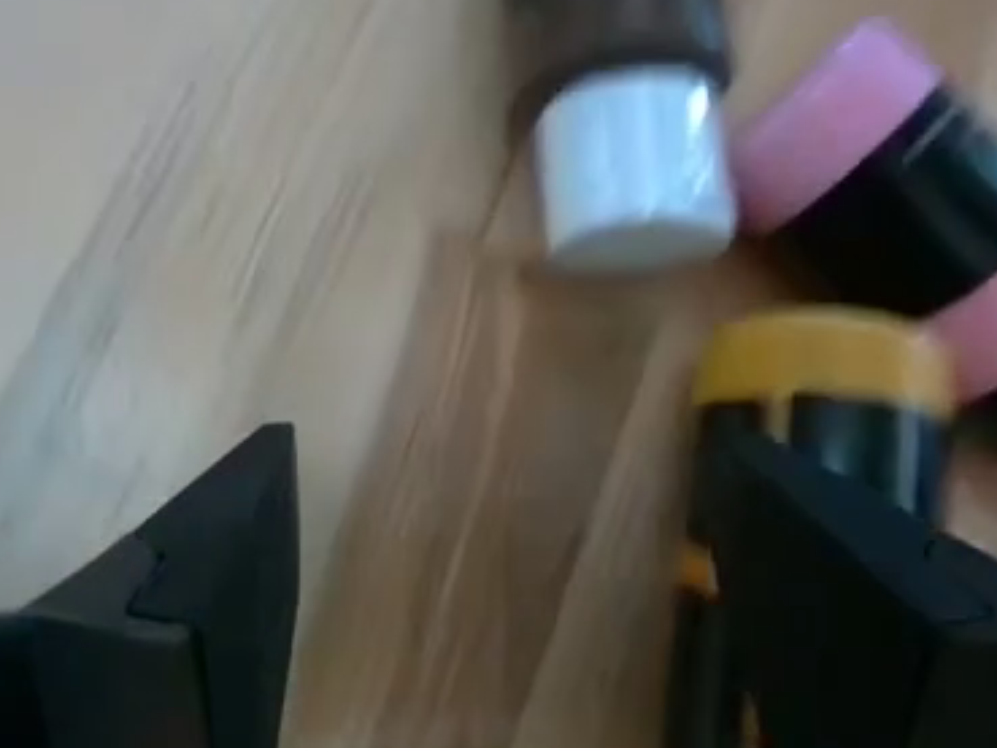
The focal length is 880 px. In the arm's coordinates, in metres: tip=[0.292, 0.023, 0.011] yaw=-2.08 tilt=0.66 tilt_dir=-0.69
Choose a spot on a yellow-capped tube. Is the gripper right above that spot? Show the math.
Yellow-capped tube: at (811, 411)
Going straight down, the gripper lands at: (478, 494)
Offset right in the picture: about 0.037 m
Offset up in the picture: about 0.007 m
Picture right, in the arm's axes = (cos(yaw), sin(yaw)) = (cos(-2.08), sin(-2.08)) = (-0.487, -0.873)
Picture up, in the arm's axes = (-sin(yaw), cos(yaw)) = (0.873, -0.487)
Move = offset right * picture right + offset up * picture up = 0.037 * (-0.487, -0.873) + 0.007 * (0.873, -0.487) = (-0.012, -0.036) m
Goal = tip + move = (0.292, 0.023) + (-0.012, -0.036) = (0.280, -0.013) m
Length of the move = sqrt((-0.012)^2 + (-0.036)^2) = 0.038 m
Lined up (within 0.02 m)? 0.038 >= 0.02, so no
